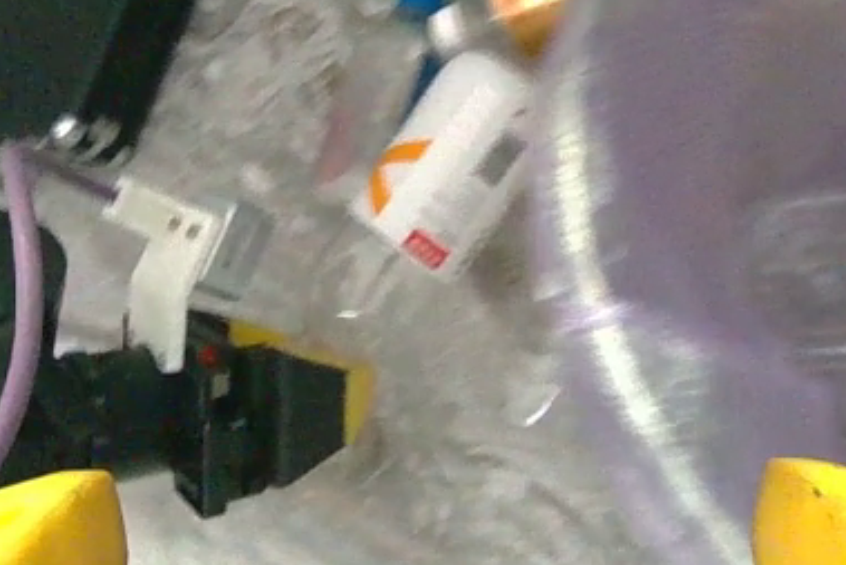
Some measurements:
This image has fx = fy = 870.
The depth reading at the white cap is 52.0 centimetres.
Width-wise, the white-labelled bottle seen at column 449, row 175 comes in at 6.8 centimetres.
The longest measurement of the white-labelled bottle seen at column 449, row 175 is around 11.0 centimetres.
